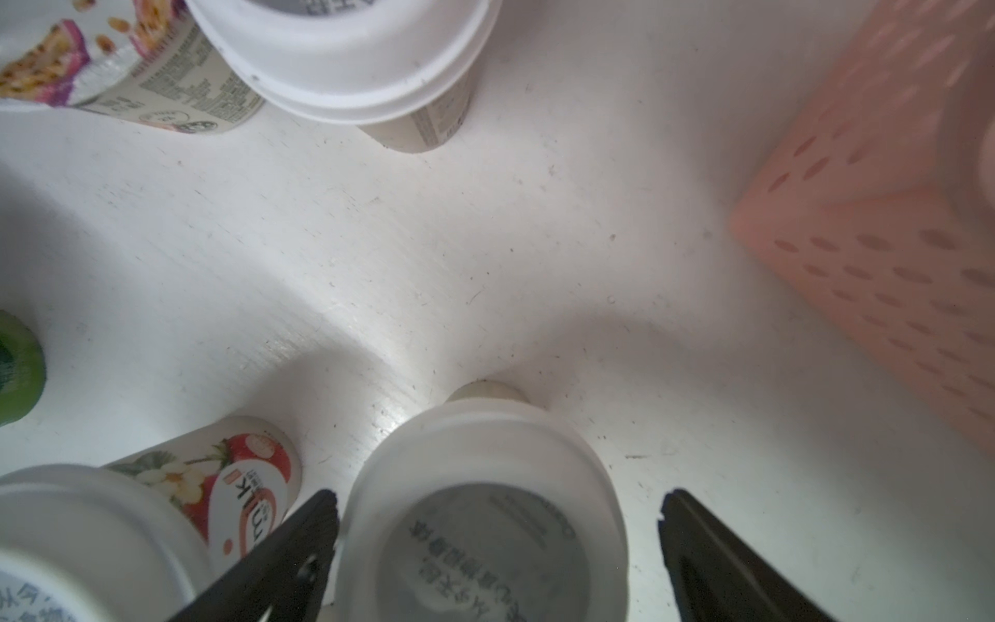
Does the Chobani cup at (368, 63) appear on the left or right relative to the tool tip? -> left
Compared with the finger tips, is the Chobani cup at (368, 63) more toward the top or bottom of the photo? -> top
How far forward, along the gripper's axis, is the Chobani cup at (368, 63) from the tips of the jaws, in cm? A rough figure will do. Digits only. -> 2
